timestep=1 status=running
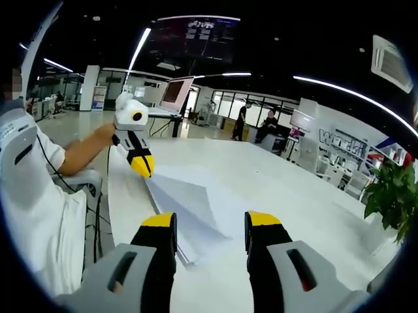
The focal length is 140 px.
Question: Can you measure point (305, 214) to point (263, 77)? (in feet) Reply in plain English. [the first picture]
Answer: The distance separating point (305, 214) and point (263, 77) is roughly 15.9 ft.

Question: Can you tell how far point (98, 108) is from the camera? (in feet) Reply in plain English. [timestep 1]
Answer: The distance between the lens and point (98, 108) is 13.9 ft.

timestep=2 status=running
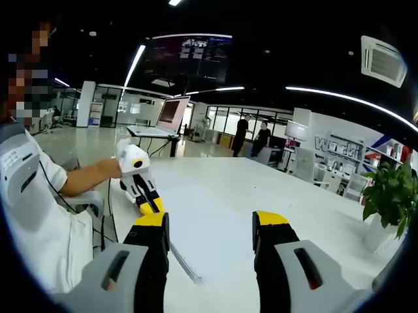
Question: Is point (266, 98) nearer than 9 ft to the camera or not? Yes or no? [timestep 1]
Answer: no

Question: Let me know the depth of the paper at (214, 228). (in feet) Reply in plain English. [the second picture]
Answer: The estimated depth of the paper at (214, 228) from the camera is 1.0 ft.

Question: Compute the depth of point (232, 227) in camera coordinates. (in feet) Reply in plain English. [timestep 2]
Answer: Point (232, 227) has a depth from the camera of 1.1 ft.

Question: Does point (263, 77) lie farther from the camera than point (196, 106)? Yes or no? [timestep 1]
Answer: no

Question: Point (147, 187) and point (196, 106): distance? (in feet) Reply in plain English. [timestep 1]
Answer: distance from point (147, 187) to point (196, 106) is roughly 16.8 ft

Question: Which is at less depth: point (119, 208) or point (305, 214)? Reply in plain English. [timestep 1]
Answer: Between point (119, 208) and point (305, 214), the one more in the foreground is point (119, 208).

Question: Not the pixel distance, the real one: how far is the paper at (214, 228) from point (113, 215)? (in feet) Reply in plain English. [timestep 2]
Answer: Going straight from the paper at (214, 228) to point (113, 215) covers 0.9 ft.

